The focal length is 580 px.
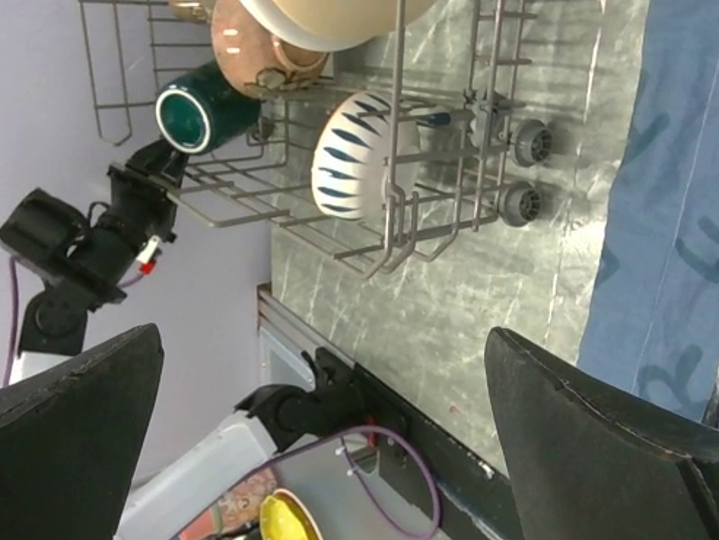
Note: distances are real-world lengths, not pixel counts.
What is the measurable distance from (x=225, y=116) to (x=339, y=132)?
212 mm

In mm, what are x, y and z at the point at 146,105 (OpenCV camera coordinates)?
(-280, -216, 741)

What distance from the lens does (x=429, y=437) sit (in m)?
0.634

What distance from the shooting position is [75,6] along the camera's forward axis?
0.669m

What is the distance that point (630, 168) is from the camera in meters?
0.389

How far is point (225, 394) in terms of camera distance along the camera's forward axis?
0.974 meters

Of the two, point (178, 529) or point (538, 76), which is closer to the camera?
point (538, 76)

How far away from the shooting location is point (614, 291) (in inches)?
16.37

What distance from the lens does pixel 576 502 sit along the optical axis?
3.64 inches

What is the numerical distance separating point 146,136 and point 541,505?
76.0 centimetres

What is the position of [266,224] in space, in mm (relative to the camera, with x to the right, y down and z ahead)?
(-150, -74, 915)

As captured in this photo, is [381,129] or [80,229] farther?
[80,229]

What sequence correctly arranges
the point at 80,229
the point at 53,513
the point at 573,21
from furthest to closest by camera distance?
1. the point at 80,229
2. the point at 573,21
3. the point at 53,513

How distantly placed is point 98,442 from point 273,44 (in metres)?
0.494

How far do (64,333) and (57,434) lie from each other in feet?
1.648

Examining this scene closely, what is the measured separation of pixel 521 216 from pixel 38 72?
0.588 m

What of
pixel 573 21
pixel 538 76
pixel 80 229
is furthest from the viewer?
pixel 80 229

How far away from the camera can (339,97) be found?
2.090 ft

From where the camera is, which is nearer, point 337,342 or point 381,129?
point 381,129

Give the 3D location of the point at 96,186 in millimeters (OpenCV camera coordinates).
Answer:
(-349, -111, 746)

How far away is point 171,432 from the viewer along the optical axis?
93.3 cm

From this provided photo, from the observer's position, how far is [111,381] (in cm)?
11.8

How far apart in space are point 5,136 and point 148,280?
0.265 m
